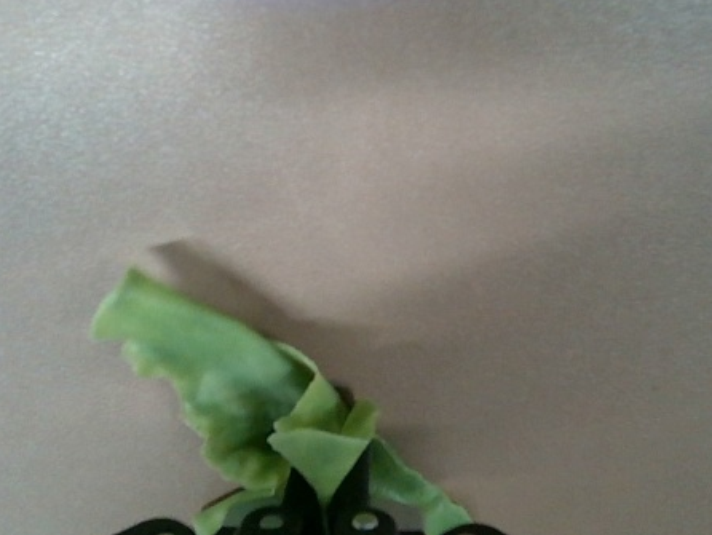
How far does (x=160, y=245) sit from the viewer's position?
13.9 centimetres

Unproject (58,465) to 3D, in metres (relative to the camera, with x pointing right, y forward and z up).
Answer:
(-0.077, 0.162, -0.051)

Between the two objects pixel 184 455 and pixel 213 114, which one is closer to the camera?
pixel 213 114

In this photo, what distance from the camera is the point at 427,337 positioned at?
0.145 meters

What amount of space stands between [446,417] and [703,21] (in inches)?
4.04

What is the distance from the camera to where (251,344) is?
14.0 cm

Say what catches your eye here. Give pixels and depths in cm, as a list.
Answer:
- lettuce (248, 390): 14.4 cm

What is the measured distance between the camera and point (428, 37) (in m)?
0.122

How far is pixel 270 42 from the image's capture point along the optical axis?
4.84 inches

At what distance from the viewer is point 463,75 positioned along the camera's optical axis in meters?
0.124

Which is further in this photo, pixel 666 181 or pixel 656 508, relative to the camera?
pixel 656 508

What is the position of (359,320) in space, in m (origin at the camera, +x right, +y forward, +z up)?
(0.001, 0.143, -0.012)

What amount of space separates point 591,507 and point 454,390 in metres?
0.052

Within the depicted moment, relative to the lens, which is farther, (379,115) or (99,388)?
(99,388)

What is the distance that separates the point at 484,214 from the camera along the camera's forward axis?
13.4 cm

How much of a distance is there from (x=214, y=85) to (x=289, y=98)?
0.051 ft

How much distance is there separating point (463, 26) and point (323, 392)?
84mm

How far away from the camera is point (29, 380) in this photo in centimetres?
15.3
